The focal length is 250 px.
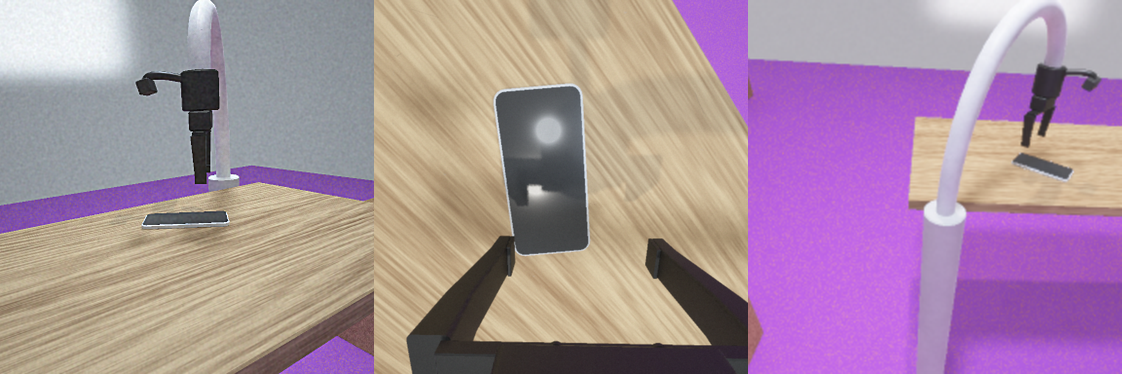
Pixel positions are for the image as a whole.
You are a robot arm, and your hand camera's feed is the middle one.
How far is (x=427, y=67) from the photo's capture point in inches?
8.34

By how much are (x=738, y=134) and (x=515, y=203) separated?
8.62 inches

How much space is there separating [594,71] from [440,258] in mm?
237

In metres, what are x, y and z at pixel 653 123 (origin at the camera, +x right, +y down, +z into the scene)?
(0.085, -0.058, 0.233)

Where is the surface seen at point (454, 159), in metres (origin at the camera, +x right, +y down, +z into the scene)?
(-0.100, -0.025, 0.233)

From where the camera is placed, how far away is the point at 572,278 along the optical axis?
273 millimetres

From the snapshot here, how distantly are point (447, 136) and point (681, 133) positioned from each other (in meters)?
0.216

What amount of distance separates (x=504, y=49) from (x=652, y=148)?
0.158 m

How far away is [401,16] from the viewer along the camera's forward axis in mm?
201

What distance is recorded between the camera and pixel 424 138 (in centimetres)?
22.7

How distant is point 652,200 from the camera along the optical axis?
0.253 metres

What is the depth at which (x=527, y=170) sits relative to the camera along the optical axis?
231mm

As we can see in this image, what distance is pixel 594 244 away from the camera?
0.863ft

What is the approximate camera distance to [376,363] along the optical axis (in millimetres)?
292

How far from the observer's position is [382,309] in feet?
0.894

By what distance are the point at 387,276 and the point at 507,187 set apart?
166 mm

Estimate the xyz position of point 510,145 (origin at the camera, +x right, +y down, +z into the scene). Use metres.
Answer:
(-0.046, -0.036, 0.224)

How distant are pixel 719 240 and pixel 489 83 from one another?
27.5 cm
